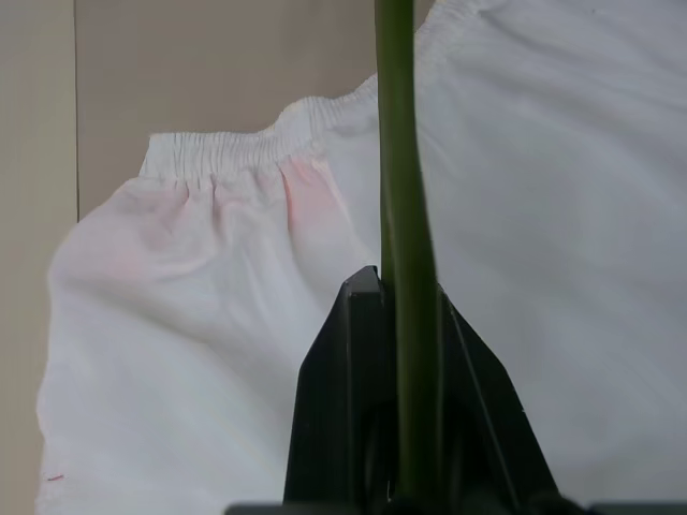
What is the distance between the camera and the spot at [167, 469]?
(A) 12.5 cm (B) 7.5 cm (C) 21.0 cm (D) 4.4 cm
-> (C) 21.0 cm
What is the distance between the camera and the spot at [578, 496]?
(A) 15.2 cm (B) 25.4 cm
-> (A) 15.2 cm
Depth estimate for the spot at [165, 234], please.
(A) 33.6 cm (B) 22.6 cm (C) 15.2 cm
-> (B) 22.6 cm
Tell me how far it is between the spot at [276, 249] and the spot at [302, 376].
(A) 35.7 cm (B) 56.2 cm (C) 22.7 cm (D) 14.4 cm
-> (D) 14.4 cm
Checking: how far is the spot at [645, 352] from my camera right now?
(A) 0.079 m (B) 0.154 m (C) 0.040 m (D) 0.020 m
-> (B) 0.154 m
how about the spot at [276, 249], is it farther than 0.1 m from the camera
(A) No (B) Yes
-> (B) Yes
